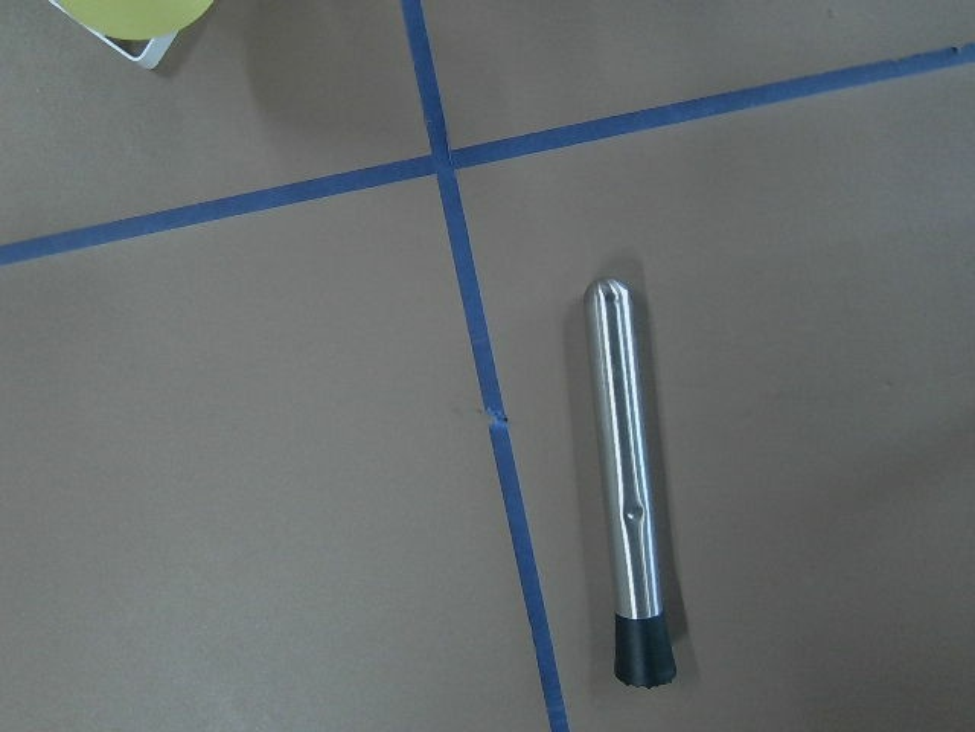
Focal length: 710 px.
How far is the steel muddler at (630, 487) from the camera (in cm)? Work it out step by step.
Physical span ~ 21.2 cm
Opposite edges: (614, 280), (646, 686)
Span in pixels = sqrt((646 - 614)**2 + (686 - 280)**2) = 407 px
Depth = focal length * physical span / span in pixels = 710 * 21.2 / 407 = 37.0 cm
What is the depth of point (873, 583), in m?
0.39
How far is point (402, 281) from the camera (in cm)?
36.8
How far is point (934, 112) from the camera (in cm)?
36.0
